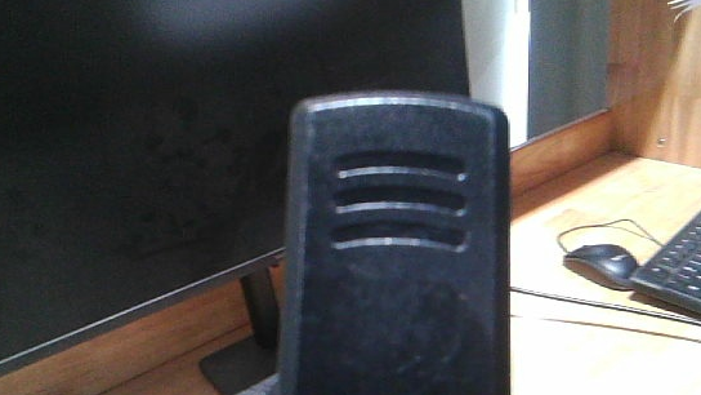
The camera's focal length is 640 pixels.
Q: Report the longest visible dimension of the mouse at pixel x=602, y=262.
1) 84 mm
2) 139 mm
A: 1
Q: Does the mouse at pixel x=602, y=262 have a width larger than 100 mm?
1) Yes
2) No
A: 2
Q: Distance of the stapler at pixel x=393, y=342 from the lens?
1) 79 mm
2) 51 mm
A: 1
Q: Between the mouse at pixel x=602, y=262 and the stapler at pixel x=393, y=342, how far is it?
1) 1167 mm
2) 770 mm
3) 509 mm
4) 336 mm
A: 2
